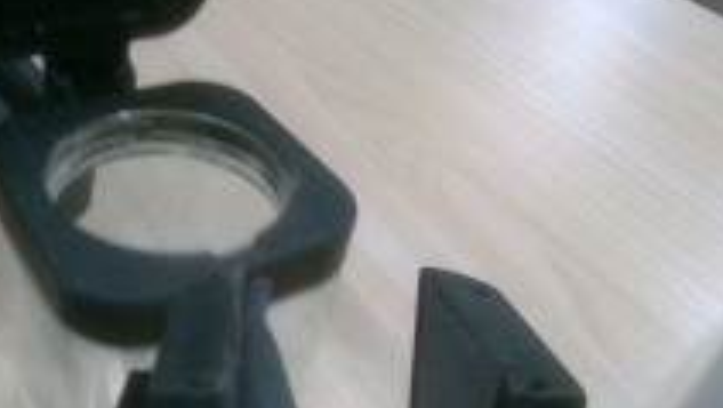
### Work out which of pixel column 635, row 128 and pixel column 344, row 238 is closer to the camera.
pixel column 344, row 238

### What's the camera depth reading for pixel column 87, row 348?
approx. 5.6 inches

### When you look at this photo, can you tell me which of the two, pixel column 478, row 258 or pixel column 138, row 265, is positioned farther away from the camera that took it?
pixel column 478, row 258

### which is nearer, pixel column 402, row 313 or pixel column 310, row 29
pixel column 402, row 313

